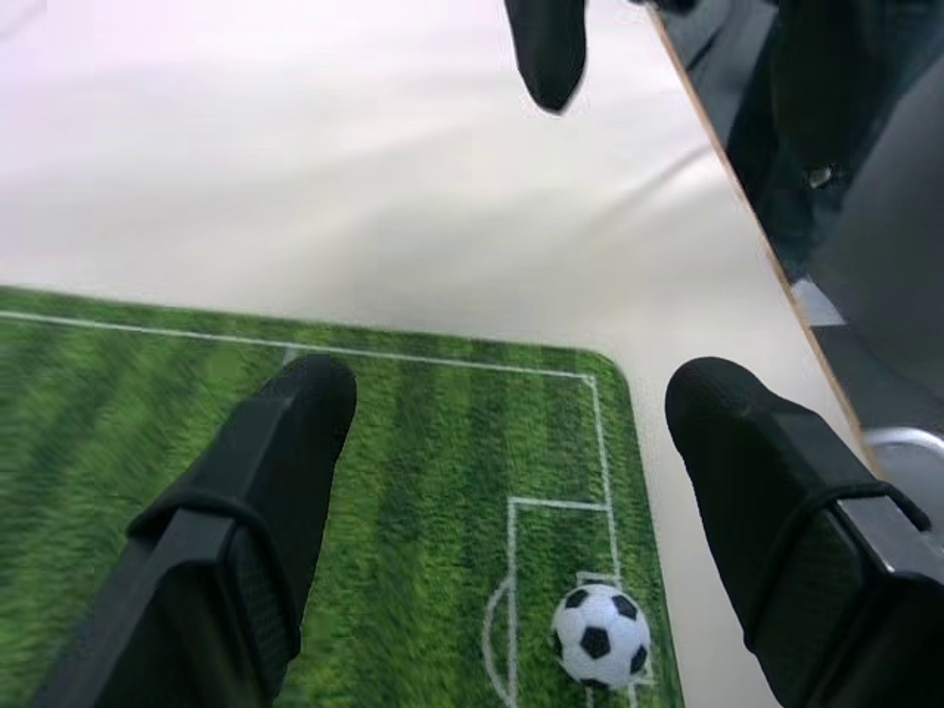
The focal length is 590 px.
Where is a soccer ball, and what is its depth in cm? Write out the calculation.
Pixel: (601, 640)
Edge pixels: (550, 636), (649, 636)
Size in the image = 649 - 550 = 99 px
Real size ≈ 2.2 cm
Distance = focal length * real size / size in the image = 590 * 2.2 / 99 = 13.1 cm
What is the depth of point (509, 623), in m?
0.145
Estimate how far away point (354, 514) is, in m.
0.160
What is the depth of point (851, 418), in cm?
20.4
